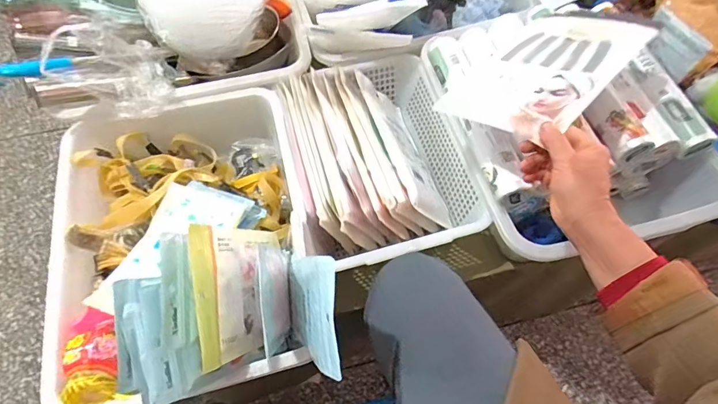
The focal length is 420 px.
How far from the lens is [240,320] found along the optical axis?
46.7 cm

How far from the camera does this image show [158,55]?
73.9 centimetres

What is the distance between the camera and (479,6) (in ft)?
2.834

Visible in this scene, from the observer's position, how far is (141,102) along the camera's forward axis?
682mm

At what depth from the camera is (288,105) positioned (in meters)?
0.676

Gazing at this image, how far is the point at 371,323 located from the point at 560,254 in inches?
10.35

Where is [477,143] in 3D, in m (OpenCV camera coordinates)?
(0.171, -0.084, 0.610)

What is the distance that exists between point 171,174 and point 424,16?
0.551 meters

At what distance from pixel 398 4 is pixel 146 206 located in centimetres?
54.7

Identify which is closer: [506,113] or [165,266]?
[165,266]

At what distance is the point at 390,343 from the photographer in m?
0.549

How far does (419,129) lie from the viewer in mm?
804

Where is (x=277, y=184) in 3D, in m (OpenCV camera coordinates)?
(-0.148, -0.031, 0.769)

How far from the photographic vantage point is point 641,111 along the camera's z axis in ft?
1.988

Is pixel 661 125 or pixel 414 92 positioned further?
pixel 414 92

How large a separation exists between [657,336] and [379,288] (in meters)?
0.315

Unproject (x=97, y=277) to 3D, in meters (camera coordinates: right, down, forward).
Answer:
(-0.387, 0.111, 0.628)

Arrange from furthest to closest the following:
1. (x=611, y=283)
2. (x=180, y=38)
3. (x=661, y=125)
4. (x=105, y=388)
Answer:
(x=180, y=38) → (x=661, y=125) → (x=105, y=388) → (x=611, y=283)

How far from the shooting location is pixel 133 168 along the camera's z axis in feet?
2.306

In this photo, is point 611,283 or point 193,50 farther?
point 193,50

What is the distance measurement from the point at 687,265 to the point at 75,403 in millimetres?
675

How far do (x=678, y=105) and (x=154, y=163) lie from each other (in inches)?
32.25

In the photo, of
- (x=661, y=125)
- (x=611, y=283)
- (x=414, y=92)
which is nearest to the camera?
(x=611, y=283)
